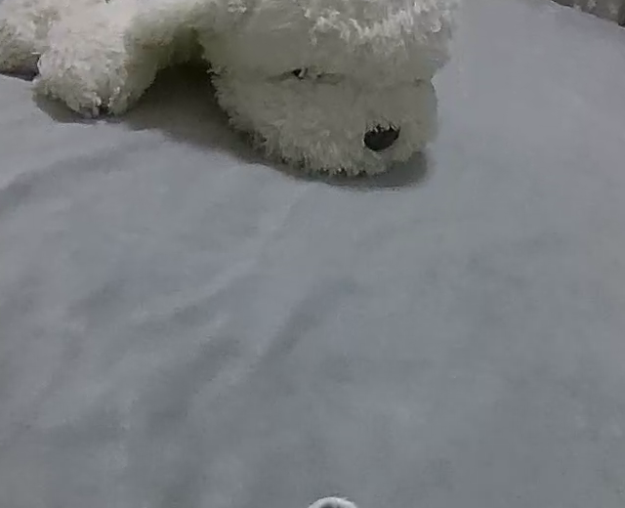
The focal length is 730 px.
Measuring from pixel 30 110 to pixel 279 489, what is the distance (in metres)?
0.25

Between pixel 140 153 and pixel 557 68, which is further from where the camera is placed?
pixel 557 68

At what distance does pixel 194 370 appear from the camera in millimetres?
217

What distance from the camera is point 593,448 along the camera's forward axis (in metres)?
0.23

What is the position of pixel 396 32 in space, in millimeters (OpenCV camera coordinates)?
(38, -105, 330)

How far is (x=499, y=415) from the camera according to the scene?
0.763ft

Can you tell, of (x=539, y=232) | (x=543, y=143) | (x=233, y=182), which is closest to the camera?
(x=233, y=182)

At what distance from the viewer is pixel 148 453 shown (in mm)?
185

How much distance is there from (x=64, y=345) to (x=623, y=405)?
0.656 ft

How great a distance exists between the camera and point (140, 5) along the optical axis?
0.36 metres

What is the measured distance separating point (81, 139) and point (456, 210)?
0.18 meters

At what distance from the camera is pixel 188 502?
0.573ft

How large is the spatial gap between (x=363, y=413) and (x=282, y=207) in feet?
0.40

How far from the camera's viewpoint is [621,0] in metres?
2.10

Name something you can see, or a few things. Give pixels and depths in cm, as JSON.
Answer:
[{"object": "bed", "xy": [156, 322], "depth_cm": 23.1}]

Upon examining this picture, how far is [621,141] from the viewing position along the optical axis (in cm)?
55.9

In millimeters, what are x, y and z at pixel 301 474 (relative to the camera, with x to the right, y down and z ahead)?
(-3, 60, 192)

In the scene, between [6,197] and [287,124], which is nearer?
[6,197]
